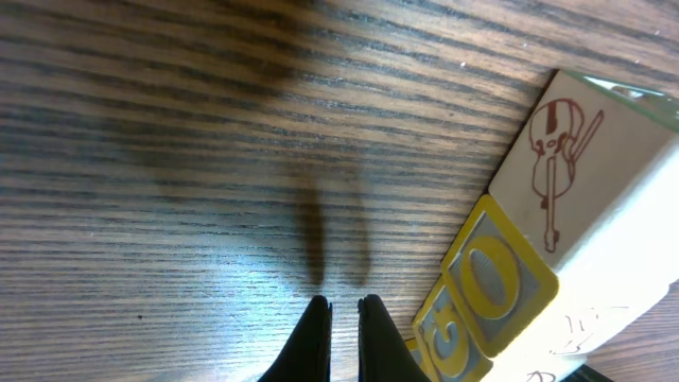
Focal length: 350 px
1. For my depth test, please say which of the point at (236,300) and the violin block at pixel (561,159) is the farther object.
The point at (236,300).
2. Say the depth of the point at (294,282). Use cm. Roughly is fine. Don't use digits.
Nine centimetres.
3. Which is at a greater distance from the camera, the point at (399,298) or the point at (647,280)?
The point at (399,298).
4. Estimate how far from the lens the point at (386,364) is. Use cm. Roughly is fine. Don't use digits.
Six centimetres.
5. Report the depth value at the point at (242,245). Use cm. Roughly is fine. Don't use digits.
Eight centimetres.
